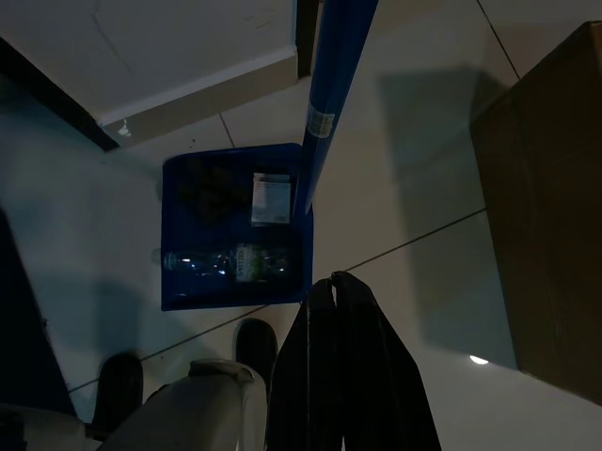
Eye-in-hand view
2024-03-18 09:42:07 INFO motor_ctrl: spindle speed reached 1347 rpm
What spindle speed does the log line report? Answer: The log line reports a spindle speed of 1347 rpm.
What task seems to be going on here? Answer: Picking up or handling collected rubbish
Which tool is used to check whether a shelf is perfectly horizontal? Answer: A spirit level
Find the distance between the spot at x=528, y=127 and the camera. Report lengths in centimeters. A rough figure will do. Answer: 56
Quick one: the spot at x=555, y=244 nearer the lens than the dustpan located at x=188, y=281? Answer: Yep
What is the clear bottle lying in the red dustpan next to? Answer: The dustpan is blue, not red, and the bottle in it lies near a small pale packet.
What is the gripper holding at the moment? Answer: Nothing that can be seen
